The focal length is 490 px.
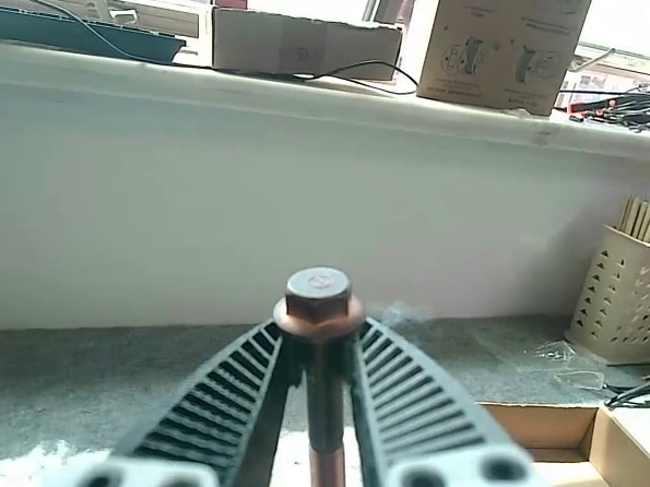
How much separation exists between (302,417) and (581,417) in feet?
0.81

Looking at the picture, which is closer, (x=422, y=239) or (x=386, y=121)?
(x=386, y=121)

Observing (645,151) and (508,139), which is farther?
(645,151)

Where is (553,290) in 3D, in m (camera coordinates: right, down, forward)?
(0.317, 0.066, 0.686)

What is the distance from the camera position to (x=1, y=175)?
1.434ft

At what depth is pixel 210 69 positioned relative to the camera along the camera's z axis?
1.431ft

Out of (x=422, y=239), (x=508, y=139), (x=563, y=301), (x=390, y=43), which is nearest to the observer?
(x=390, y=43)

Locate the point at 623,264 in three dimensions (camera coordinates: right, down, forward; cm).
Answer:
(34.4, 2.5, 57.2)

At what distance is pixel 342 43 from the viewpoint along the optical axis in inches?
19.22

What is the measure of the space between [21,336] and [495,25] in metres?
0.60

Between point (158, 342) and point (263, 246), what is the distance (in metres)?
0.15

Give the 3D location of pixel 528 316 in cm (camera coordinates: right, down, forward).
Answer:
(28.4, 10.2, 69.2)

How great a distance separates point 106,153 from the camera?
45.4cm

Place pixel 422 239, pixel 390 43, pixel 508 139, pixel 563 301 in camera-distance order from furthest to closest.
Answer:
1. pixel 563 301
2. pixel 422 239
3. pixel 508 139
4. pixel 390 43

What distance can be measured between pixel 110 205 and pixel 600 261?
560mm

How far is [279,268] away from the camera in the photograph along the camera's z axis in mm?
551

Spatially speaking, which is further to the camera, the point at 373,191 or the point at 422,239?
the point at 422,239

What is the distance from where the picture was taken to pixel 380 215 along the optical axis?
561 mm

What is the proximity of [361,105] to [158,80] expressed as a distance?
18.6 cm

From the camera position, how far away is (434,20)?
1.765 feet

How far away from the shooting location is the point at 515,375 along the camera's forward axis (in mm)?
549

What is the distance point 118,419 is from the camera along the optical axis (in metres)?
0.40

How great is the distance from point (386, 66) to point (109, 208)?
0.31 metres
